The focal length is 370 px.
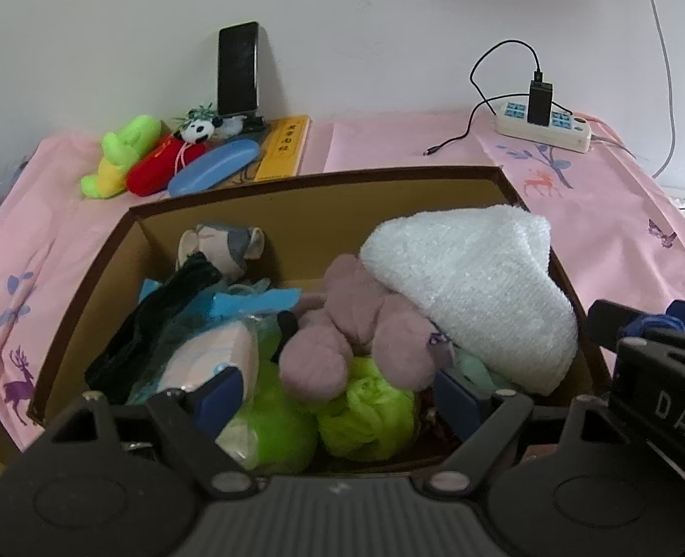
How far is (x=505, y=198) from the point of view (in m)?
0.256

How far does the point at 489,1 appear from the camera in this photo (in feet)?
1.467

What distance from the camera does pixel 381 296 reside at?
0.746 ft

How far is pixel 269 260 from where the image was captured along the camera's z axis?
1.084 feet

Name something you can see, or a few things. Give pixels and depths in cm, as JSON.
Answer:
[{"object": "lime-green plush", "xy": [366, 415], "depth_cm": 18.5}, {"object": "cardboard box", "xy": [311, 178], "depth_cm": 27.7}, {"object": "pink plush", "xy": [356, 325], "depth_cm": 21.7}]

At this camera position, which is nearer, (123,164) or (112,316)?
(112,316)

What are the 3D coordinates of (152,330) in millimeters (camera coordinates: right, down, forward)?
(-107, 29, 188)

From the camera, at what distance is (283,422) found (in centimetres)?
18.1

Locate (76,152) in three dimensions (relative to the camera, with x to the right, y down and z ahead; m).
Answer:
(-0.541, -0.259, 0.581)

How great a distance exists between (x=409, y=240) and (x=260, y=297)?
0.095m

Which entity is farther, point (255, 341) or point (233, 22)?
point (233, 22)

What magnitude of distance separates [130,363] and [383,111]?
585mm

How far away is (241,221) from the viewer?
0.981 ft

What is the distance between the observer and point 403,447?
0.199 metres

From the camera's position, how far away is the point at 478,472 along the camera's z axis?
0.061 m

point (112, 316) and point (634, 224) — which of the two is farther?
point (634, 224)

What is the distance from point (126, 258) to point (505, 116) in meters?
0.564

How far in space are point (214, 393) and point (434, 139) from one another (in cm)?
52.3
